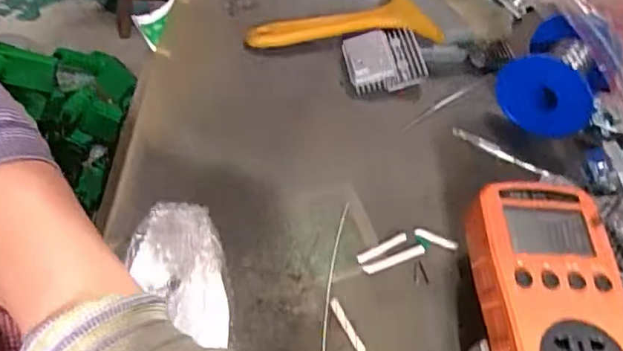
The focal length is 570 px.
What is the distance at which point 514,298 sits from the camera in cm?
28.1

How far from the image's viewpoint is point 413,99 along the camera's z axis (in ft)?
1.392

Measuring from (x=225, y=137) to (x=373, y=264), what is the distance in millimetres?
129

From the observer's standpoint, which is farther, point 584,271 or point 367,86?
point 367,86

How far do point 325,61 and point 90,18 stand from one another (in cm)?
113.8

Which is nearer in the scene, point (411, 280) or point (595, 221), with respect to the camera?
point (595, 221)

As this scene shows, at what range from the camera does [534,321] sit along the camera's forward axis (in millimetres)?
273

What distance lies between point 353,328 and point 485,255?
0.275 feet

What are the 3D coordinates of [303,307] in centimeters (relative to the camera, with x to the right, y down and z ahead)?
(-0.5, 7.5, 32.7)

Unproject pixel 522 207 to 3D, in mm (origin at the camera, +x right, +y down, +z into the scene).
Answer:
(114, 17, 312)

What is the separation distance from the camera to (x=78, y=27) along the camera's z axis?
1383mm

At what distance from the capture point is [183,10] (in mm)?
441

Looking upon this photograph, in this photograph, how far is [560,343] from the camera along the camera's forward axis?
10.59 inches

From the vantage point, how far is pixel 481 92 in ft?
1.396

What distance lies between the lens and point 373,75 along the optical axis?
1.359 feet

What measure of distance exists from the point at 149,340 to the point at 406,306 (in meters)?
0.169

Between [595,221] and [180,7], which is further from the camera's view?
[180,7]

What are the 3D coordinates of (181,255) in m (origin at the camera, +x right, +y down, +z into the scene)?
(-0.071, 0.043, 0.312)

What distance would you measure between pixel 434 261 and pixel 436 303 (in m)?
0.027

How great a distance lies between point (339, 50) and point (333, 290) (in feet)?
0.604

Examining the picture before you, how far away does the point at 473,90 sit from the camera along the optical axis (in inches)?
16.77

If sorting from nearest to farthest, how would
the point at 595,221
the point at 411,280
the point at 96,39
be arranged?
the point at 595,221 → the point at 411,280 → the point at 96,39

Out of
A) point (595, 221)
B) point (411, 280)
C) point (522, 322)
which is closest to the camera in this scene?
point (522, 322)
